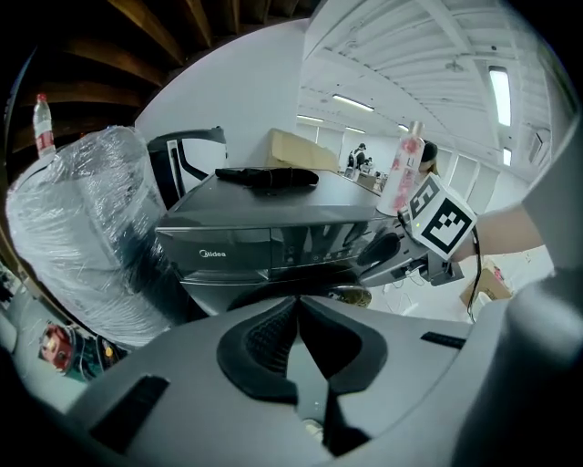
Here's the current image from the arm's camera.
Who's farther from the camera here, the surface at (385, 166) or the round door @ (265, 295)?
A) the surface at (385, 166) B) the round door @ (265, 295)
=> A) the surface at (385, 166)
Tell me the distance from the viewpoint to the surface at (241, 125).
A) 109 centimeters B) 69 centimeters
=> A) 109 centimeters
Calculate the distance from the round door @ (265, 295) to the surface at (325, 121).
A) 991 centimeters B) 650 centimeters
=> B) 650 centimeters
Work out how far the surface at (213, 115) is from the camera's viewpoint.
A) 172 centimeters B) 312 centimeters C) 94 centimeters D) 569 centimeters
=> C) 94 centimeters
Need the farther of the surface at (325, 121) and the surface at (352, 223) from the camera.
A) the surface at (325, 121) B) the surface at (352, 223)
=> A) the surface at (325, 121)
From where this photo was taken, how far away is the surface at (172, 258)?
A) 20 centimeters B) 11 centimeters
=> A) 20 centimeters
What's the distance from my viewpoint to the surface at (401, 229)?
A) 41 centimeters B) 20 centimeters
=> B) 20 centimeters
